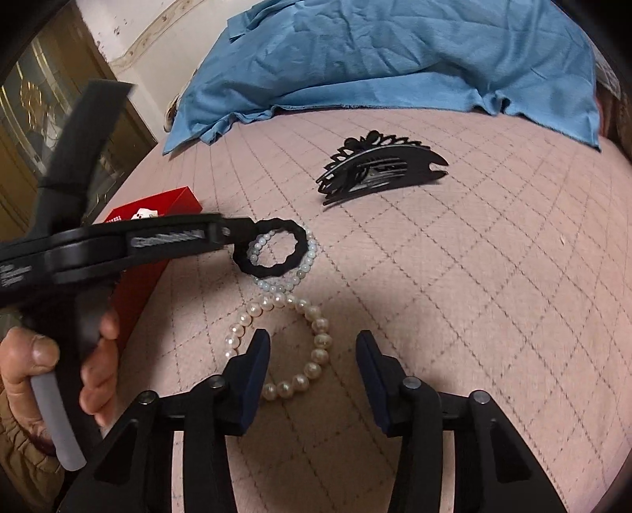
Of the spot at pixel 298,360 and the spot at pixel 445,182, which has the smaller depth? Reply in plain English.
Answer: the spot at pixel 298,360
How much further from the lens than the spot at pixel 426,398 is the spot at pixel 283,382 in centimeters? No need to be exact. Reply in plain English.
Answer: Close to 6 cm.
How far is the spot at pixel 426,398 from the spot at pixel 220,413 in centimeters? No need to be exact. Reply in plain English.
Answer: Around 7 cm.
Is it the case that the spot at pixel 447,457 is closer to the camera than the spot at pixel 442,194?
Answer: yep
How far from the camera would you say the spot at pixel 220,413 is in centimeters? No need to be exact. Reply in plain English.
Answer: It's 6 cm away.
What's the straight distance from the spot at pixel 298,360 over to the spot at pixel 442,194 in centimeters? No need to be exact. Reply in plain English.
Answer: Straight line: 17 cm.
